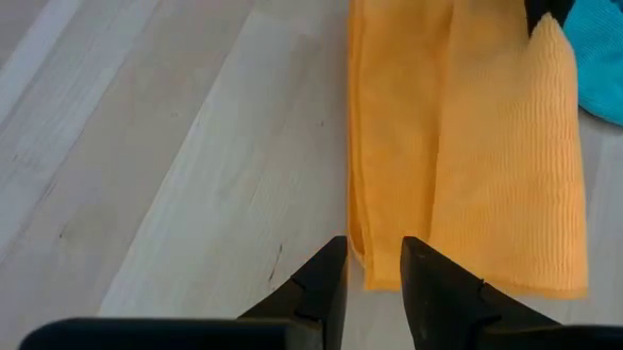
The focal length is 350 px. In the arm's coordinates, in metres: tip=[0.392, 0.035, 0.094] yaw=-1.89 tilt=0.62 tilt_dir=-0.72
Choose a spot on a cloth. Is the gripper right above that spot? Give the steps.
Cloth: at (466, 177)
Where the gripper would land: (315, 262)
Gap right in the image ≈ 0.079 m
Gap up in the image ≈ 0.046 m
Image right, in the arm's axes = (cos(yaw), sin(yaw)) = (cos(-1.89), sin(-1.89)) = (-0.314, -0.949)
Image up, in the arm's axes = (-sin(yaw), cos(yaw)) = (0.949, -0.314)
Move = gap right × image right + gap up × image up = 0.079 × (-0.314, -0.949) + 0.046 × (0.949, -0.314) = (0.019, -0.089) m
New position = tip + move = (0.392, 0.035) + (0.019, -0.089) = (0.411, -0.054) m
Distance to move = √(0.019² + (-0.089)²) = 0.091 m
Lined up (within 0.02 m)? 0.091 ≥ 0.02, so no
